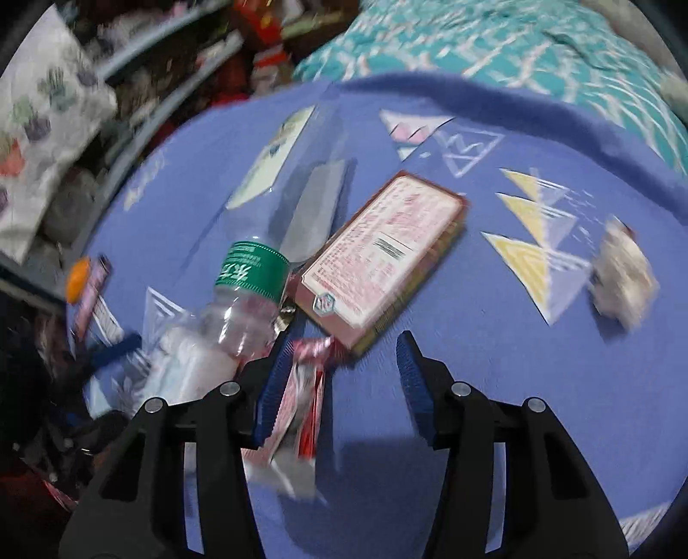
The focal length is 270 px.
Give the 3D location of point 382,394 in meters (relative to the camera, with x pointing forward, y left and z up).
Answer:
(0.149, -0.023, -0.071)

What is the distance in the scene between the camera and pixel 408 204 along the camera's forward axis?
17.5 cm

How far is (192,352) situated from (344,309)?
96 mm

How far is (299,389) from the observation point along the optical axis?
0.474 feet

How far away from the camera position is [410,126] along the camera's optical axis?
26.0cm

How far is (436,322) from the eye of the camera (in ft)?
0.525

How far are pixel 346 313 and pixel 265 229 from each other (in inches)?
2.91

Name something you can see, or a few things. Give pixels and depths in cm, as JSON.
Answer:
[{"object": "tabletop", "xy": [495, 387], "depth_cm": 13.1}]

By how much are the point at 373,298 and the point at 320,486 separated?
0.416 feet

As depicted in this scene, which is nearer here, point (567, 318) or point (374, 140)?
point (567, 318)

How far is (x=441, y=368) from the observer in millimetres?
85

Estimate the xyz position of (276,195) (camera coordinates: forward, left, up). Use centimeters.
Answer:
(16.4, 4.4, 5.4)

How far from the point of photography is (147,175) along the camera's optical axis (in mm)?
426

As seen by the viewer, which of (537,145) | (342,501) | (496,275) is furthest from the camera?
(537,145)

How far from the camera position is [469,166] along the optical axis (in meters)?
0.215

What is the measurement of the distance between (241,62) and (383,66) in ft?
5.350

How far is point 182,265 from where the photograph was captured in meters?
0.247

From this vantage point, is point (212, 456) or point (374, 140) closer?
point (212, 456)
